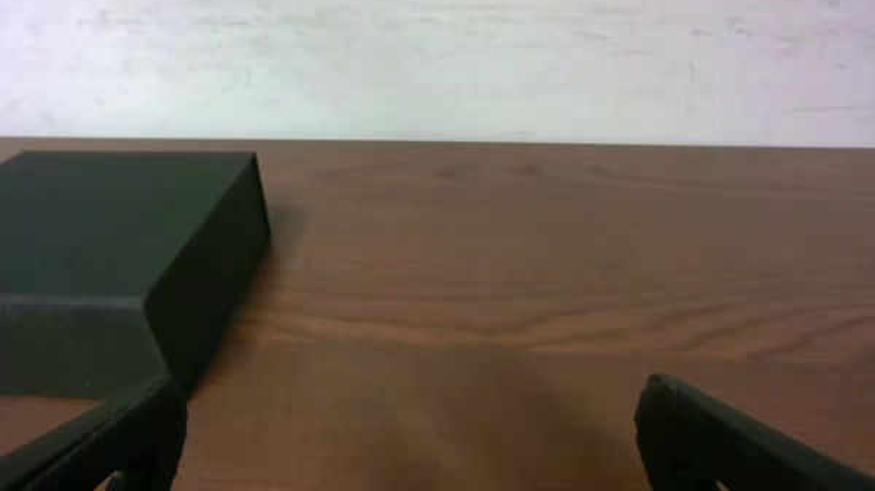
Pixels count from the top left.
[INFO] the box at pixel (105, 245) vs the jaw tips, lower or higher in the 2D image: higher
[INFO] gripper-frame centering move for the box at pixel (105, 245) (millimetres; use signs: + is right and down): [-174, 45]
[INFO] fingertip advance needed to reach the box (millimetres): 172
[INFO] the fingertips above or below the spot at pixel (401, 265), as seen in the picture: below
